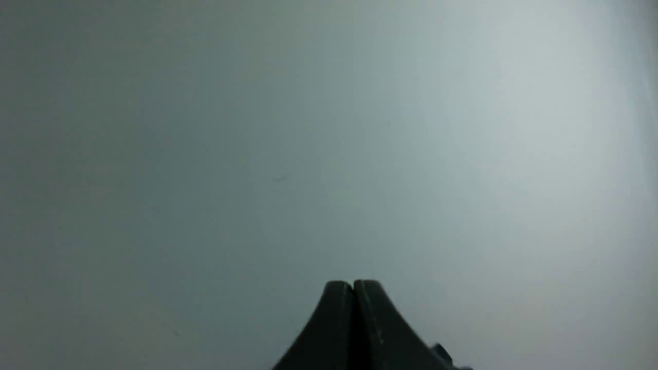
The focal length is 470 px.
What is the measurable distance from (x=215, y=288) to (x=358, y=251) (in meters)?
0.095

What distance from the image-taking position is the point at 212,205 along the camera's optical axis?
11.59 inches

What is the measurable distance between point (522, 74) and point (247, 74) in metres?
0.199

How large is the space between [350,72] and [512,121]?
125 millimetres

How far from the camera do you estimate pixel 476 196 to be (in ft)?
1.089

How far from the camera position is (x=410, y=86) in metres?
0.325

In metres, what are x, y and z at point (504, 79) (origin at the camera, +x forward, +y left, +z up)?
(0.341, -0.120, 0.083)

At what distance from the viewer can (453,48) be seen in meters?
0.334

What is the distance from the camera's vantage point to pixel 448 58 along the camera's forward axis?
0.333 metres

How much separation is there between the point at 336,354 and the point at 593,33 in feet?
1.233

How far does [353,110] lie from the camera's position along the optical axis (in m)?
0.315

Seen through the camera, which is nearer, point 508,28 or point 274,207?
point 274,207

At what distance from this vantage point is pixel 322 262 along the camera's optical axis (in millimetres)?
307

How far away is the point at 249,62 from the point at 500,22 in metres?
0.187

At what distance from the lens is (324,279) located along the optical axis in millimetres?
306

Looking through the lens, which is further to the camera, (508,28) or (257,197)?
(508,28)

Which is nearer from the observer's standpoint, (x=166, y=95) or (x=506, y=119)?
(x=166, y=95)

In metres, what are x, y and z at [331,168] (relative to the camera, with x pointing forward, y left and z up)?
(0.310, 0.005, 0.016)

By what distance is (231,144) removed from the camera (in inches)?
11.72

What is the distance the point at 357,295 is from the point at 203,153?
215mm

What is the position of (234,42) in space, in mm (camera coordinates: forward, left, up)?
(302, 67, 97)
